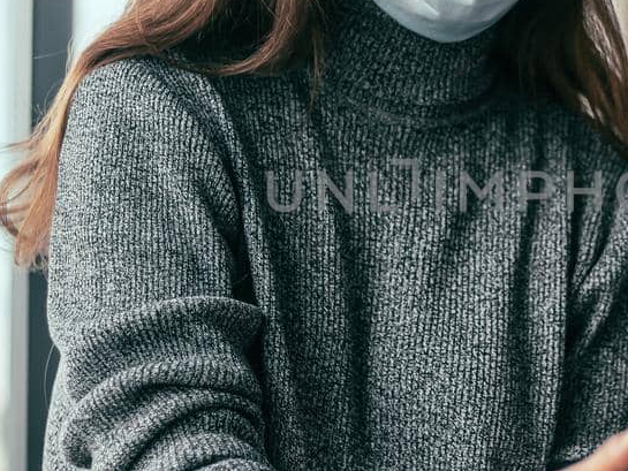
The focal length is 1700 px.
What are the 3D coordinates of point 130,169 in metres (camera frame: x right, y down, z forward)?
(-0.12, -0.04, 1.13)

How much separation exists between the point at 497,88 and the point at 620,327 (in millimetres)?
225

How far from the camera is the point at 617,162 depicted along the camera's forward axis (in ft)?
4.46

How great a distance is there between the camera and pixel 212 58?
127cm

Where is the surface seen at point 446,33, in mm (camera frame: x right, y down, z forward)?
(101, -154, 1290)

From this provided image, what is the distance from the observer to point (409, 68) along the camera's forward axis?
4.29 ft

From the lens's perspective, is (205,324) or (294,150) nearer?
(205,324)

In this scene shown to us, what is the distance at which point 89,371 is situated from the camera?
1.04m

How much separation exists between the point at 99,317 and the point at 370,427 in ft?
0.84

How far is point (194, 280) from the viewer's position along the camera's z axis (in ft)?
3.61

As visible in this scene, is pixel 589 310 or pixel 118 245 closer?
pixel 118 245

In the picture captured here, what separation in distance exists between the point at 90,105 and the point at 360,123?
0.73 ft

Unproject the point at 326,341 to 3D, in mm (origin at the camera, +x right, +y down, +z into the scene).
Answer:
(10, 75, 1220)

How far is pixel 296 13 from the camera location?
1249 millimetres

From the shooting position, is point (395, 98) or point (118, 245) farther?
point (395, 98)

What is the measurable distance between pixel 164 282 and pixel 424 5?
32cm

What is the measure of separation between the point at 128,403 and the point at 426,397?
292 millimetres

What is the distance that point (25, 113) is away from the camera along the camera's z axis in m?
3.08

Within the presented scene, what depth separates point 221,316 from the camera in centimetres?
108

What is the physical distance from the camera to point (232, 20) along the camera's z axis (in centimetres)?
129

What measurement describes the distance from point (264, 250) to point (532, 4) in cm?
35
